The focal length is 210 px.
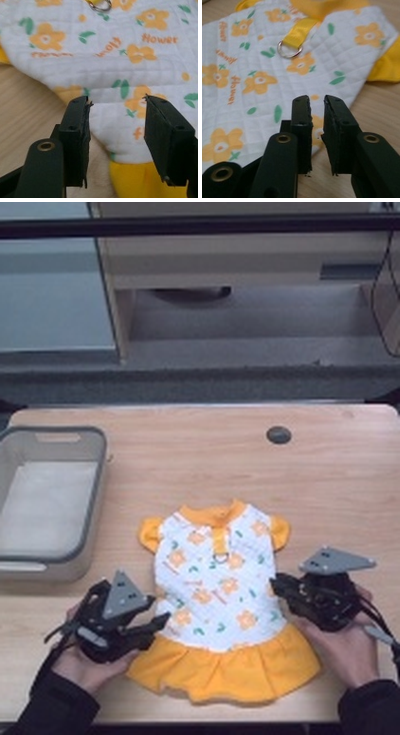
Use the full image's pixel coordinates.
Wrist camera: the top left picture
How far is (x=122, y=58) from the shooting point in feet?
0.52

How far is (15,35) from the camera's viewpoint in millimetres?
174

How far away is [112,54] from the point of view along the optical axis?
0.17 metres

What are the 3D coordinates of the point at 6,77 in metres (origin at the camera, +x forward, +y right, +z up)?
(0.172, -0.078, 0.018)

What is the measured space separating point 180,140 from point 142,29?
136mm

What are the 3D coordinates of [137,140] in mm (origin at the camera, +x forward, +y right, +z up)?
(120, 23, -24)

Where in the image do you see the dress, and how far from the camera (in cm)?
[142,49], 17.0 cm

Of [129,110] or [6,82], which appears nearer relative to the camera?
[129,110]

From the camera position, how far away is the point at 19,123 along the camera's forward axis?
0.492ft

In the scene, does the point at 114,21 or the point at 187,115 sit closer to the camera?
the point at 187,115

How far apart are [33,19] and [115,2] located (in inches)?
3.24

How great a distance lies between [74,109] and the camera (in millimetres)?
89

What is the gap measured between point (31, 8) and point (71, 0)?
0.126 ft

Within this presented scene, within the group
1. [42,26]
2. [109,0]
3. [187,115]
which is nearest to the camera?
[187,115]

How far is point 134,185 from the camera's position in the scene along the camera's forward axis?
0.12 metres

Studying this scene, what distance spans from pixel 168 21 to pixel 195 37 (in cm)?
2.9

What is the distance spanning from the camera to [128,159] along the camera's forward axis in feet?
0.42

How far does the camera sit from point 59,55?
0.529ft
